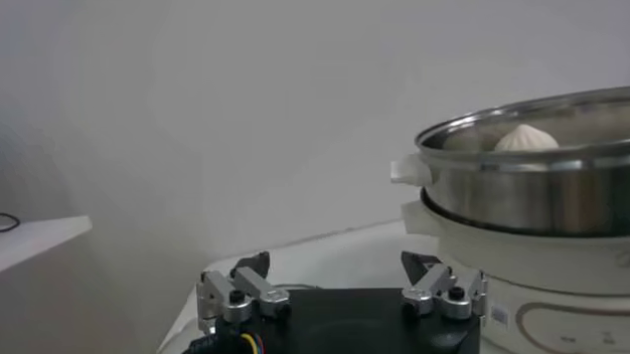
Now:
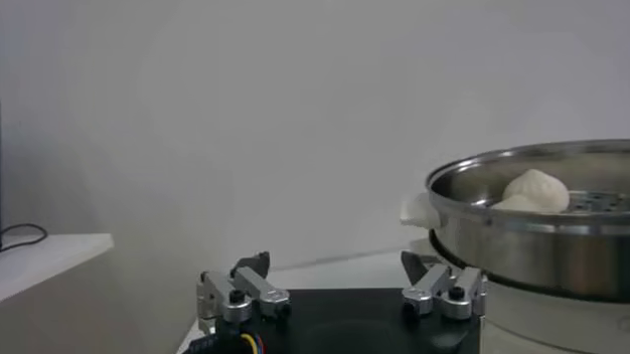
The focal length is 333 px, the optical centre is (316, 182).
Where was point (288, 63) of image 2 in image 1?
[268, 34]
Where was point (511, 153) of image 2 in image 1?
[502, 111]
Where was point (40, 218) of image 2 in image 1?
[16, 210]
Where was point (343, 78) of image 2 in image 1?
[326, 48]
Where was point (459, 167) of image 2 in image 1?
[449, 127]
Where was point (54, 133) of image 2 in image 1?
[24, 118]
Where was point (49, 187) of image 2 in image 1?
[24, 176]
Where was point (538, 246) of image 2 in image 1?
[533, 187]
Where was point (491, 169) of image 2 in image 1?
[480, 130]
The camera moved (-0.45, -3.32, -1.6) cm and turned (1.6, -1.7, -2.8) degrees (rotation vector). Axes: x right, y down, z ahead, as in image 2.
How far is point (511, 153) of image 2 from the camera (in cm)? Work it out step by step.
Match in image 1: (502, 111)
Lens distortion: small
Without the rotation = (502, 111) rotated by (-1.6, 1.7, 2.8) degrees = (517, 129)
Disparity in y = 129 - 153 = -24 px
Pixels from centre = 129 - 182 = -53 px
Depth = (focal length × move down - pixels from centre × move ahead) / disparity = (333 × (-3.32) - (-53) × (-1.6)) / (-24) = (-1105.56 - 84.8) / (-24) = -1190.36 / (-24) = 49.6 cm
